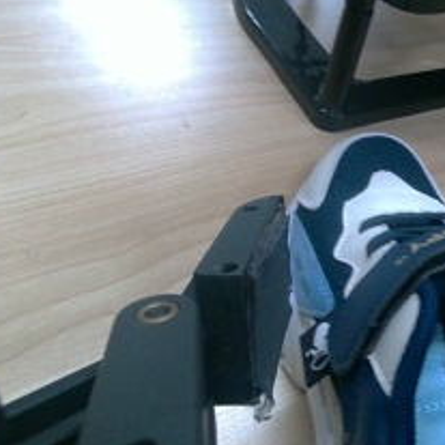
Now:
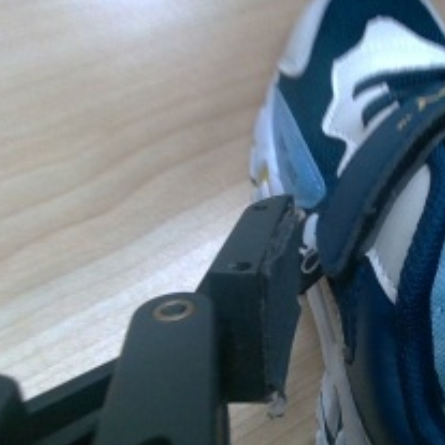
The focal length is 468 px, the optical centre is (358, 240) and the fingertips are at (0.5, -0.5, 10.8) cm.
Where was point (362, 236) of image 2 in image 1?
[366, 343]
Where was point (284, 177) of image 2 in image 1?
[299, 289]
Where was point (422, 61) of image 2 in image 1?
[414, 207]
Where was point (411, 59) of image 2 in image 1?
[406, 205]
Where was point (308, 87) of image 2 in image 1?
[322, 218]
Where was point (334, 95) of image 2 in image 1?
[344, 227]
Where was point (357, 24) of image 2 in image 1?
[364, 175]
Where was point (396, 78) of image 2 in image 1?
[394, 219]
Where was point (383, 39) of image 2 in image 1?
[385, 189]
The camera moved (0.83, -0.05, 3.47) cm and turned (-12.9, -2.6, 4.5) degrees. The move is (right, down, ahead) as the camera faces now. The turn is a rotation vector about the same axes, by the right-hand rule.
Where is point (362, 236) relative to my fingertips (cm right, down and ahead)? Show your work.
In image 1: (366, 343)
Lens distortion: small
Without the rotation = (366, 343) rotated by (12.9, 2.6, -4.5) degrees = (391, 234)
Shift in x = 391 - 362 = 29 px
Pixels from centre = 391 - 358 = 33 px
Depth = (focal length * move right - pixels from centre * move ahead) / shift = (468 * 0.83 - 33 * 3.47) / 29 = (388.44 - 114.51) / 29 = 273.93 / 29 = 9.4 cm
Right of the camera = (x - centre x) * depth / focal length = (362 - 358) * 9.4 / 468 = 0.1 cm
Down from the camera = (y - centre y) * depth / focal length = (236 - 240) * 9.4 / 468 = -0.1 cm
Offset = (right, down, depth) - fingertips = (0.1, -0.1, 9.4) - (0.5, -0.5, 10.8) = (-0.4, 0.4, -1.4) cm
Between the fingers? yes
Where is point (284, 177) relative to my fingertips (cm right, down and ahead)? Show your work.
In image 1: (299, 289)
Lens distortion: small
Without the rotation = (299, 289) rotated by (12.9, 2.6, -4.5) degrees = (320, 187)
Shift in x = 320 - 284 = 36 px
Pixels from centre = 320 - 358 = -38 px
Depth = (focal length * move right - pixels from centre * move ahead) / shift = (468 * 0.83 - (-38) * 3.47) / 36 = (388.44 - (-131.86)) / 36 = 520.3 / 36 = 14.5 cm
Right of the camera = (x - centre x) * depth / focal length = (284 - 358) * 14.5 / 468 = -2.3 cm
Down from the camera = (y - centre y) * depth / focal length = (177 - 240) * 14.5 / 468 = -2.0 cm
Offset = (right, down, depth) - fingertips = (-2.3, -2.0, 14.5) - (0.5, -0.5, 10.8) = (-2.8, -1.5, 3.7) cm
Between the fingers? no
